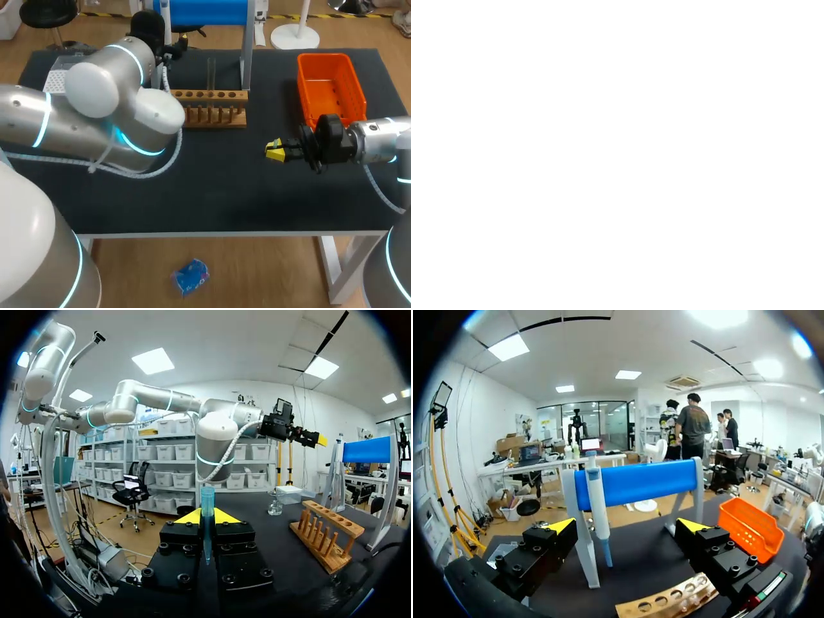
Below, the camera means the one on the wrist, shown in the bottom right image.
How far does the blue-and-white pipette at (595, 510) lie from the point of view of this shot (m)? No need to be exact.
0.20 m

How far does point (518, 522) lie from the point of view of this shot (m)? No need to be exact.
1.42 m

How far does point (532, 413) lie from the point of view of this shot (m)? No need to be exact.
3.98 m

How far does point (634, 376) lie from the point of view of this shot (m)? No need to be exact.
3.12 m

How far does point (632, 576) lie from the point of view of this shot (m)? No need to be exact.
0.27 m

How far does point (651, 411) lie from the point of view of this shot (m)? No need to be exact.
4.39 m

